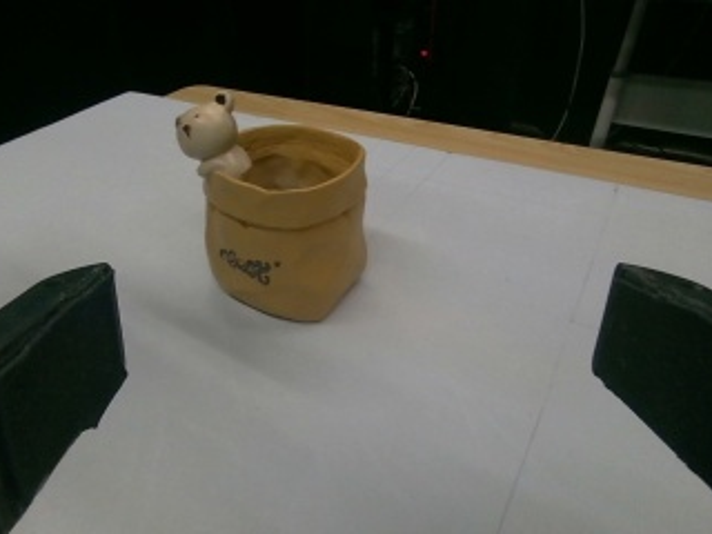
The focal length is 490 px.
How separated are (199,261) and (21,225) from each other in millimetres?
149

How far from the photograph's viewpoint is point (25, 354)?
5.9cm

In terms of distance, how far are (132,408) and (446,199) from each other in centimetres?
23.2

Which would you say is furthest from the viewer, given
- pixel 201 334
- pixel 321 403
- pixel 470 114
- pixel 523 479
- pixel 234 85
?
pixel 470 114

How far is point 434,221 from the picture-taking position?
1.030 ft

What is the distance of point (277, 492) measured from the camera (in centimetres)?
17.5

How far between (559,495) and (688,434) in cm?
11.4

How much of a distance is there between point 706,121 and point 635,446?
156.7 cm

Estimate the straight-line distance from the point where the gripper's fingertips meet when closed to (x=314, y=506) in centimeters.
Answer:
9.9

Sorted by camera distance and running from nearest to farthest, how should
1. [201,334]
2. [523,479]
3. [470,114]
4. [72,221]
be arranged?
1. [523,479]
2. [201,334]
3. [72,221]
4. [470,114]

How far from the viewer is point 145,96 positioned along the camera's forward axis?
0.530 meters

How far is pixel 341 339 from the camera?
235mm

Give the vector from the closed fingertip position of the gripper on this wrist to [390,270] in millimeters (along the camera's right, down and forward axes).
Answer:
(19, -5, 163)

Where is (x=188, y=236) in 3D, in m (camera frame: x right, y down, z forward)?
(-0.110, -0.020, 0.307)

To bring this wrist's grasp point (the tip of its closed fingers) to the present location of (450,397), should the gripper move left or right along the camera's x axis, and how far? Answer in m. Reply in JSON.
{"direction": "right", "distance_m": 0.040}

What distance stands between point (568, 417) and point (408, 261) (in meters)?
0.118

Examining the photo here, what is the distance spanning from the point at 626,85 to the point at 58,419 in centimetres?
169.5

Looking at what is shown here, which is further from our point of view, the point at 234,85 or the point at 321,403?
the point at 234,85

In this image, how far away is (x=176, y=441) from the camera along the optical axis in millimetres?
191

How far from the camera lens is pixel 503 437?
0.193 meters

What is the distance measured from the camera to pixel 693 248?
0.287m

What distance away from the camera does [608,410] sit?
202mm

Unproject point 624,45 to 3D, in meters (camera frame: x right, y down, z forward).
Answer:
(0.730, -0.606, 1.377)

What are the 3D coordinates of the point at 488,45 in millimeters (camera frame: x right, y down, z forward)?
(443, -749, 1667)

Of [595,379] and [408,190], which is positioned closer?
[595,379]

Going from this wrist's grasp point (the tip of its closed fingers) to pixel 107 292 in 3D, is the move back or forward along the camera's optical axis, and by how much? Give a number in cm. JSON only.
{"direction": "back", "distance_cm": 3.4}

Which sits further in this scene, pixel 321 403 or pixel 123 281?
pixel 123 281
